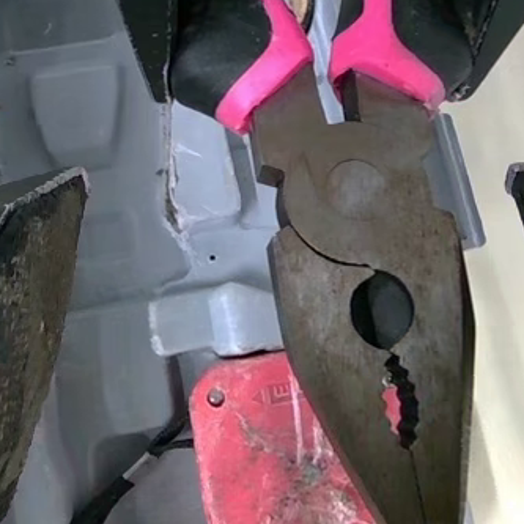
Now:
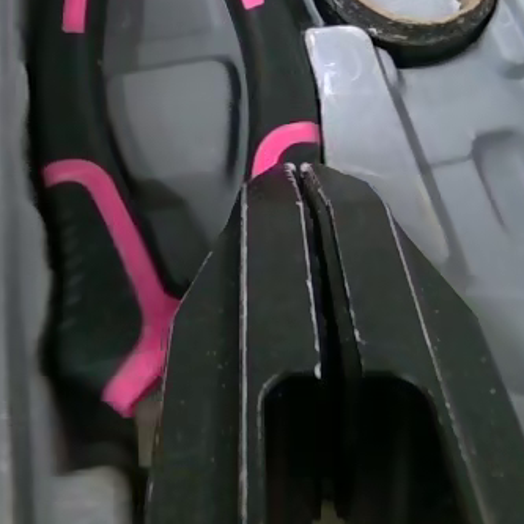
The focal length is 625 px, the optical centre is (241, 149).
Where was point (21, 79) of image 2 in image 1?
out of view
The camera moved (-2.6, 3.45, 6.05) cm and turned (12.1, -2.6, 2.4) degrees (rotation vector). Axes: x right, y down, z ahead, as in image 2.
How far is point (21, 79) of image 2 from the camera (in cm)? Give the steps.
Match in image 1: out of view, so can't triangulate
Depth by eye ~ 11.1 cm
